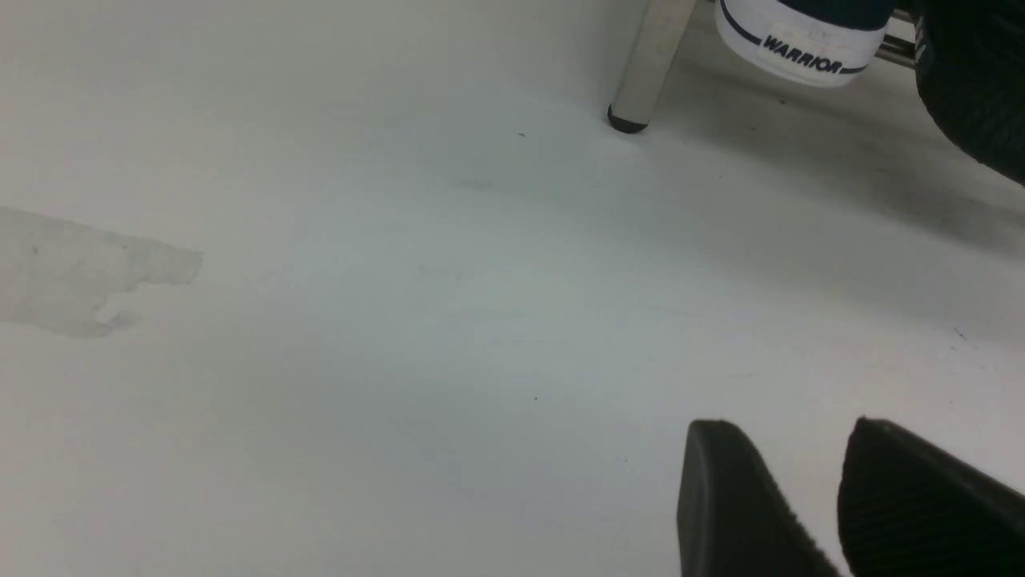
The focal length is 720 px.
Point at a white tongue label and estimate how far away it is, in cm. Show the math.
Position in the image: (798, 54)
Edge pixels: (797, 76), (810, 39)
Apparent span = √((810 − 797)² + (76 − 39)²) = 39 px
Physical span ≈ 1.5 cm
Depth = focal length × physical span / apparent span = 720 × 1.5 / 39 = 27.7 cm
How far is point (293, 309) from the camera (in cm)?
24.8
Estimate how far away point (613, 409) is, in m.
0.253
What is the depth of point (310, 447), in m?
0.215
